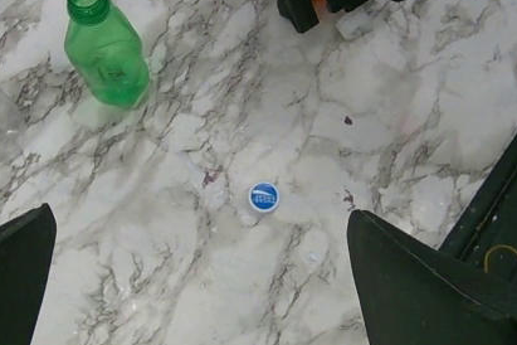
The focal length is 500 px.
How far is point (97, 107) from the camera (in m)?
0.49
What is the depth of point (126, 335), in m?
0.43
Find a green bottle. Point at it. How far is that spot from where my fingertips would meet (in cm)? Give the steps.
Where the fingertips would meet: at (200, 221), depth ≈ 14.9 cm
Green bottle: at (102, 44), depth ≈ 37.7 cm
Forward = object depth - fingertip depth = 37.7 - 14.9 = 22.8 cm
Right of the fingertips ≈ -8.6 cm
Down from the fingertips ≈ -10.6 cm
Distance = √(forward² + right² + down²) = √(22.8² + (-8.6)² + (-10.6)²) = 26.6 cm
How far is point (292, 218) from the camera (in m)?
0.47
